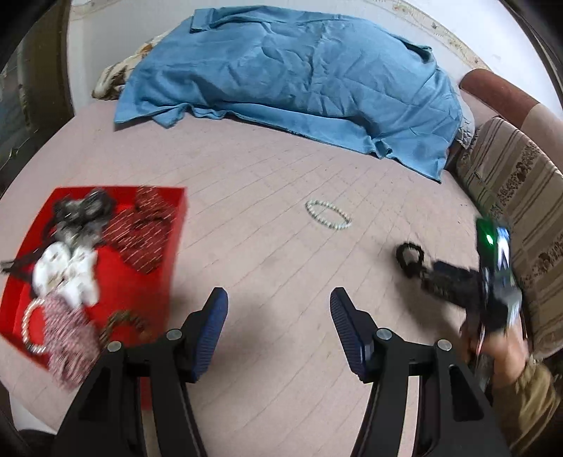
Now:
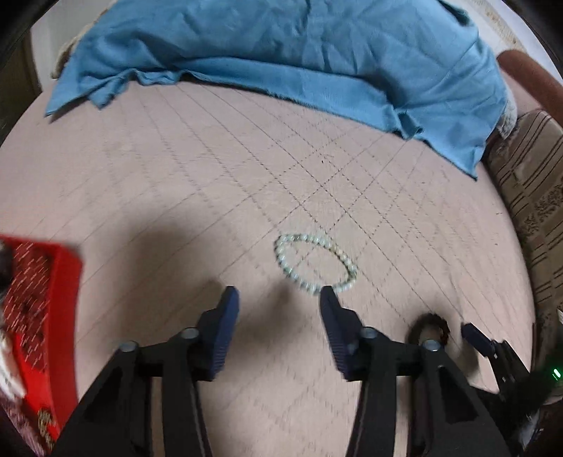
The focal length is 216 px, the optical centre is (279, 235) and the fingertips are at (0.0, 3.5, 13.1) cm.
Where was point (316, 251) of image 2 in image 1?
[327, 209]
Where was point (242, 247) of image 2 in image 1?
[289, 205]
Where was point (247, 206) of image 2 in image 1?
[289, 187]
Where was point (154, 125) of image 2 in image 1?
[218, 143]
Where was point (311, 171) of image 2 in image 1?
[320, 174]
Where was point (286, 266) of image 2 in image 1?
[313, 214]
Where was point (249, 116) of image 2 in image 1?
[279, 144]
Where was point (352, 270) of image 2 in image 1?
[348, 219]
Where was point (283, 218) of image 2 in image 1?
[308, 194]
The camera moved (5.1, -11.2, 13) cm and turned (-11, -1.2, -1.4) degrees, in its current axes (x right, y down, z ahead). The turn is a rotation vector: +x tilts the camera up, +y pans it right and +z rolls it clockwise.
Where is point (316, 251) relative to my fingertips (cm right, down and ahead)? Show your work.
Same point in image 1: (327, 209)
Lens distortion: small
Without the rotation = (327, 209) rotated by (11, 1.2, 1.4) degrees = (335, 166)
Disparity in y = 166 - 251 = -85 px
Pixels from centre = 166 - 235 = -69 px
Depth = (focal length * move down - pixels from centre * move ahead) / disparity = (216 * (-11.2) - (-69) * 13) / (-85) = (-2419.2 - (-897)) / (-85) = -1522.2 / (-85) = 17.9 cm
Right of the camera = (x - centre x) * depth / focal length = (316 - 279) * 17.9 / 216 = 3.1 cm
Down from the camera = (y - centre y) * depth / focal length = (251 - 235) * 17.9 / 216 = 1.3 cm
Offset = (right, down, depth) - fingertips = (3.1, 1.3, 17.9) - (0.0, 3.5, 13.1) = (3.1, -2.2, 4.8) cm
Between the fingers? no
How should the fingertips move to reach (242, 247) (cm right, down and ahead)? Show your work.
Same point in image 1: (289, 205)
Lens distortion: small
Without the rotation = (289, 205) rotated by (11, 1.2, 1.4) degrees = (295, 161)
Disparity in y = 161 - 247 = -86 px
Pixels from centre = 161 - 235 = -74 px
Depth = (focal length * move down - pixels from centre * move ahead) / disparity = (216 * (-11.2) - (-74) * 13) / (-86) = (-2419.2 - (-962)) / (-86) = -1457.2 / (-86) = 16.9 cm
Right of the camera = (x - centre x) * depth / focal length = (242 - 279) * 16.9 / 216 = -2.9 cm
Down from the camera = (y - centre y) * depth / focal length = (247 - 235) * 16.9 / 216 = 0.9 cm
Offset = (right, down, depth) - fingertips = (-2.9, 0.9, 16.9) - (0.0, 3.5, 13.1) = (-2.9, -2.6, 3.8) cm
Between the fingers? no
